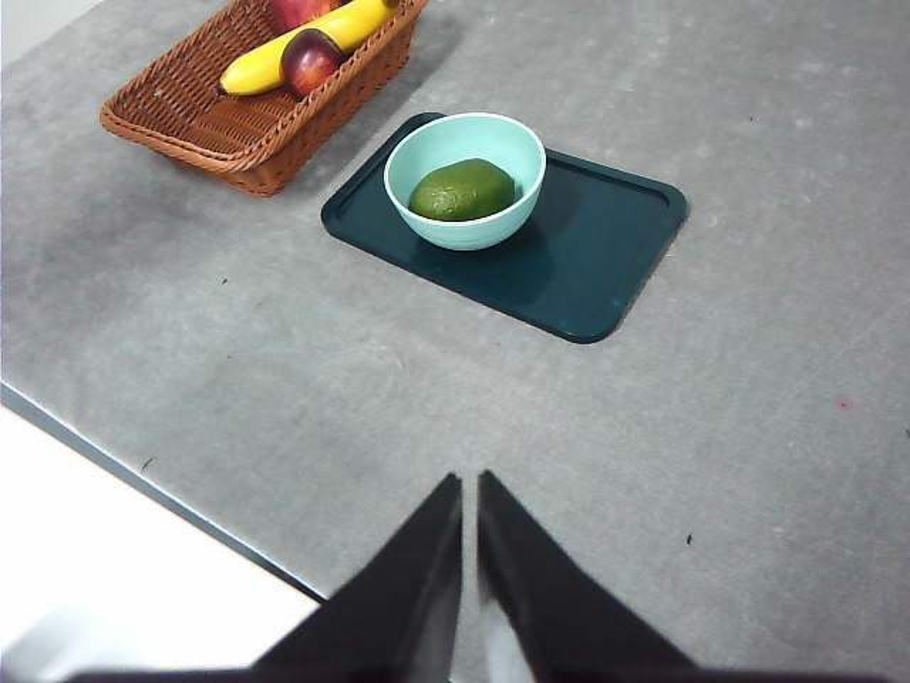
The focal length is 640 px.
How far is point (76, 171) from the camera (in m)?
0.624
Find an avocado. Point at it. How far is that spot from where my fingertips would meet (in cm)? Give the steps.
Where the fingertips would meet: pixel (471, 493), depth ~ 12.3 cm
Avocado: pixel (461, 189), depth ~ 46.8 cm
Ahead = object depth - fingertip depth = 46.8 - 12.3 = 34.5 cm
Right of the fingertips ~ -0.5 cm
Down from the fingertips ~ -13.9 cm
Straight-line distance = sqrt(ahead**2 + right**2 + down**2) = sqrt(34.5**2 + (-0.5)**2 + (-13.9)**2) = 37.2 cm
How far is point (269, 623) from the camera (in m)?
0.365
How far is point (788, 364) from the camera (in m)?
0.415
